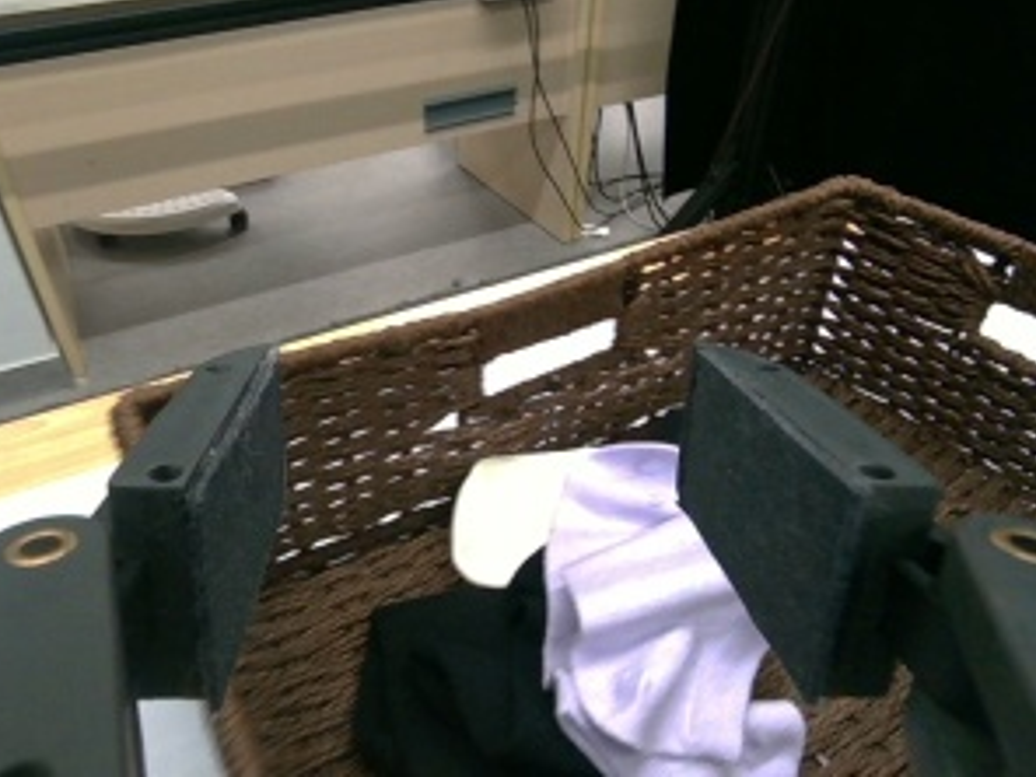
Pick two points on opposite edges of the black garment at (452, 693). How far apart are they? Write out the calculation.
Actual size ≈ 7.3 cm
Opposite edges: (354, 719), (540, 671)
Size in pixels = sqrt((540 - 354)^2 + (719 - 671)^2) = 192 px
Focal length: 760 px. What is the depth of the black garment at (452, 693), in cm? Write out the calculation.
Depth = focal length * actual size / size in pixels = 760 * 7.3 / 192 = 28.9 cm
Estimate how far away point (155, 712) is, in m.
0.301
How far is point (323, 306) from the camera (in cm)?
169.7
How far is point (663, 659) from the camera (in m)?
0.257
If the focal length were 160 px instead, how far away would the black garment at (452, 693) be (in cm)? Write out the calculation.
Depth = focal length * actual size / size in pixels = 160 * 7.3 / 192 = 6.1 cm
